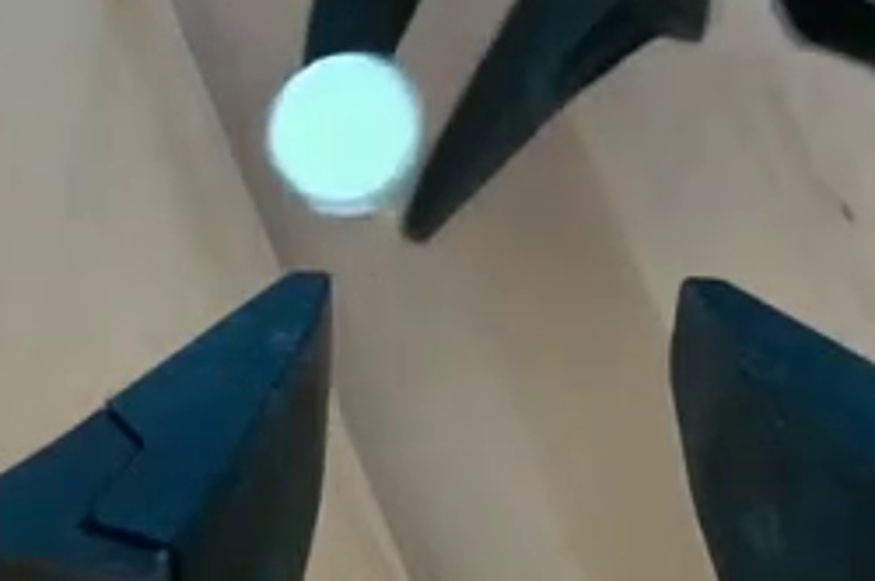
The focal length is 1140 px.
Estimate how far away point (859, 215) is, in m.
0.333
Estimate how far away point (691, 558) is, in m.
0.297
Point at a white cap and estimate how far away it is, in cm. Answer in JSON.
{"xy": [344, 134], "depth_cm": 19.8}
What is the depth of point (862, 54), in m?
0.237
